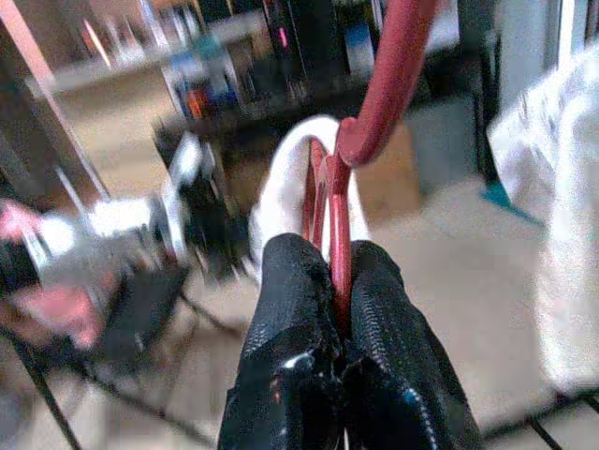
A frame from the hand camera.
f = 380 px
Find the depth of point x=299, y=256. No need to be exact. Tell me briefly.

Roughly 77 mm.

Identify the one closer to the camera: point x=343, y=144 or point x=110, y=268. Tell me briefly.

That's point x=343, y=144.

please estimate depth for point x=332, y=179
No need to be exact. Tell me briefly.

80 mm or so.

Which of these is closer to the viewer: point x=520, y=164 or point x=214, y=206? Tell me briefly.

Pretty sure it's point x=214, y=206.

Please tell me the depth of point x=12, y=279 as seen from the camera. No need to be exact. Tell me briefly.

Close to 348 mm.

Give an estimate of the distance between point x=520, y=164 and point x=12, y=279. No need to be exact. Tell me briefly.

Roughly 652 mm.

